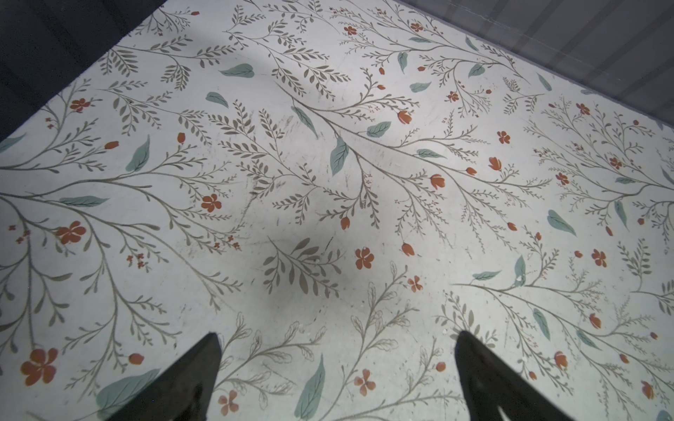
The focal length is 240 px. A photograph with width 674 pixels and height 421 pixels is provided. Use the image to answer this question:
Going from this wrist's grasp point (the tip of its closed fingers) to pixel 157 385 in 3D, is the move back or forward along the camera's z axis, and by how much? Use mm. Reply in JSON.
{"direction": "back", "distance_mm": 26}

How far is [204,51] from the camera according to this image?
238mm

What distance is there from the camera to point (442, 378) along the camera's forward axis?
17.0cm

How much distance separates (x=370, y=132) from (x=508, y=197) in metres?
0.15

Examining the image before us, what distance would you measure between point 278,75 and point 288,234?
159mm

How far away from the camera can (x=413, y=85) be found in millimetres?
270

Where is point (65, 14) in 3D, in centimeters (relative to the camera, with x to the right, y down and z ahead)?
(-24.7, -16.7, 21.5)

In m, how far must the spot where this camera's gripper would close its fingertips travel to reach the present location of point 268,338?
0.09

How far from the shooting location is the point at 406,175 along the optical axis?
226 millimetres

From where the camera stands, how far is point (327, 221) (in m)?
0.20

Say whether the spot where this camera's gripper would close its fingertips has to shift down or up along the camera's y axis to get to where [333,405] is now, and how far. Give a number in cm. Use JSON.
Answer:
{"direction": "down", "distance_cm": 6.9}

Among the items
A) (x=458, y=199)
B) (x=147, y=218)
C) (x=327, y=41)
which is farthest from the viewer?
(x=327, y=41)

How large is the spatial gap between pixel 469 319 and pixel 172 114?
29.8 cm

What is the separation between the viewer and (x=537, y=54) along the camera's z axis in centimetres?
35.3

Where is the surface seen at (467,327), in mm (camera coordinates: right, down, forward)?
(102, 87, 186)

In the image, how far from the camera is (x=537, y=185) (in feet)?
0.81

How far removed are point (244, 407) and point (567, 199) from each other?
1.119 feet

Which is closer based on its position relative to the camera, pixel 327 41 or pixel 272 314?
pixel 272 314

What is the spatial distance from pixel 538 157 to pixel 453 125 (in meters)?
0.10

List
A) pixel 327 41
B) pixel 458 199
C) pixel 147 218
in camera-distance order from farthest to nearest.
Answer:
pixel 327 41 → pixel 458 199 → pixel 147 218

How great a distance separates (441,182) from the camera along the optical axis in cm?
23.0

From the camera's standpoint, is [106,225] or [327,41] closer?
[106,225]

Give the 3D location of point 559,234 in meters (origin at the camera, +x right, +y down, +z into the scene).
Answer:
(0.218, 0.022, 0.231)

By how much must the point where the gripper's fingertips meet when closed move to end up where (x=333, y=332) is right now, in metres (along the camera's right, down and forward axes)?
(-0.002, 0.031, 0.075)

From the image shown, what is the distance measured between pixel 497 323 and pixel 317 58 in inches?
11.53

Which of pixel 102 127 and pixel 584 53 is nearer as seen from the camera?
pixel 102 127

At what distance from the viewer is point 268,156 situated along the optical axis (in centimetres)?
20.9
